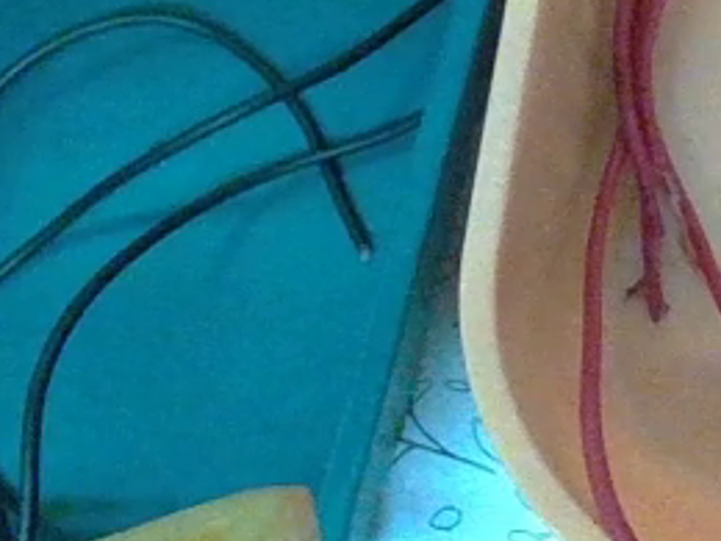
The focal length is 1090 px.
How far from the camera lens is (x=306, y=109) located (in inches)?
9.72

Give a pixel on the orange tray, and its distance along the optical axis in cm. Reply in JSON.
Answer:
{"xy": [536, 267], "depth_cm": 18.4}

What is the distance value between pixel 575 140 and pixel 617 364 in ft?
0.158

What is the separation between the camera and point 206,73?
10.15 inches

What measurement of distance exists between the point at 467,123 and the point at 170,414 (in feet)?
0.332

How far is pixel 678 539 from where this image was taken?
0.186 metres

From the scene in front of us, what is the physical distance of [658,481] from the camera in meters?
0.207

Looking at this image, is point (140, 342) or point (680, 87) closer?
point (680, 87)

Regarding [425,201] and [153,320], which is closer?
[425,201]

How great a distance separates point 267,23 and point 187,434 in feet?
0.305

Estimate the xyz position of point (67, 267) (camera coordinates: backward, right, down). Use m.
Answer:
(-0.257, -0.064, -0.001)

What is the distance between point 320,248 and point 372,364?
77mm

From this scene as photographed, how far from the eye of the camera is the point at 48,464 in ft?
0.818

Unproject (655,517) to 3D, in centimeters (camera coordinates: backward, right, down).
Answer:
(-19.5, 5.3, 4.4)

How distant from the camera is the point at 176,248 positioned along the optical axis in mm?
252

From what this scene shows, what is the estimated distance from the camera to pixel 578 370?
189mm

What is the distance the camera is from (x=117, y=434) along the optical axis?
246mm

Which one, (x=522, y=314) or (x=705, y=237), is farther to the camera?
(x=705, y=237)
